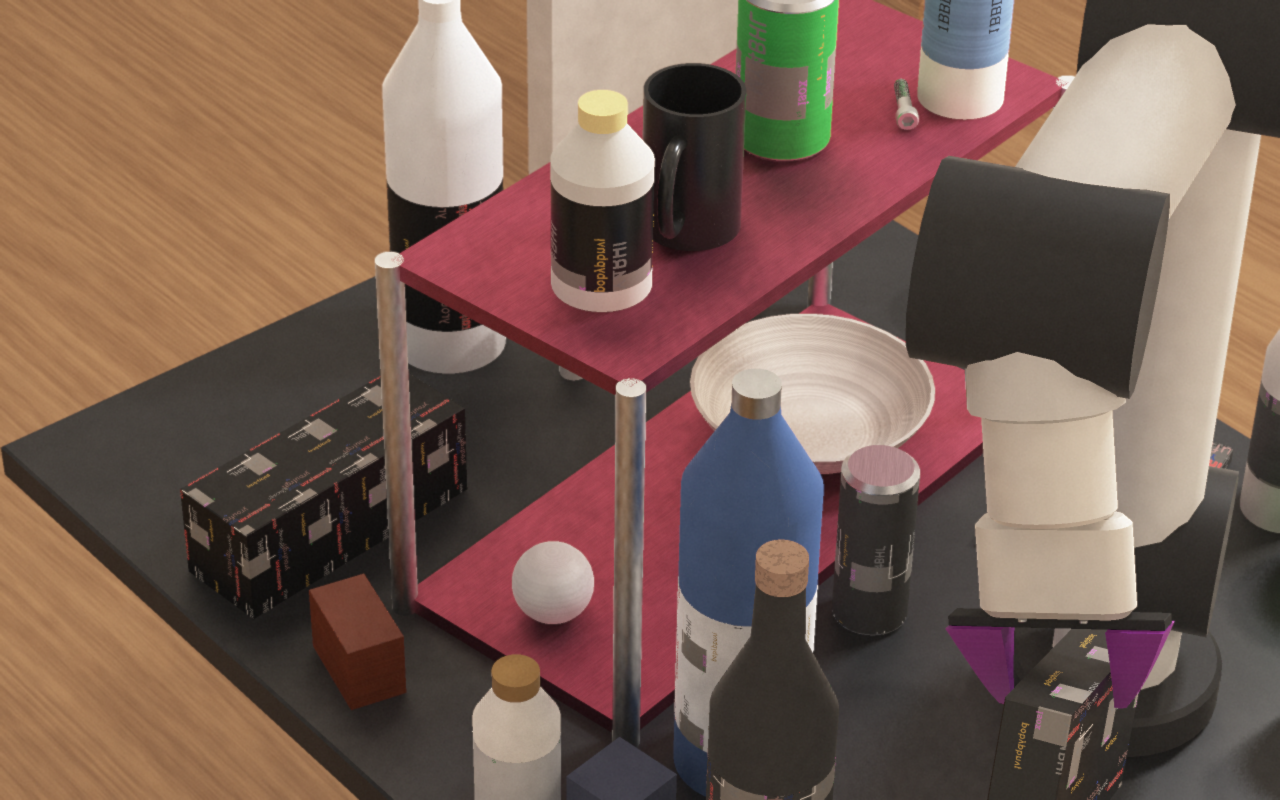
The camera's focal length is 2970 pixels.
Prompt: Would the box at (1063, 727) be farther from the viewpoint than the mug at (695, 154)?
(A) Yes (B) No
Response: B

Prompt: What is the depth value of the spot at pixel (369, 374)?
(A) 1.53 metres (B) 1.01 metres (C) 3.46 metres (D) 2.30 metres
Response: D

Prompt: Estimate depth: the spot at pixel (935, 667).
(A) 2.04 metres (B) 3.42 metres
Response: A

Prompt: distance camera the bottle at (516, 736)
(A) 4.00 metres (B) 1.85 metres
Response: B

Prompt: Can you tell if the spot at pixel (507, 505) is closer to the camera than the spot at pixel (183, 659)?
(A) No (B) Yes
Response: B

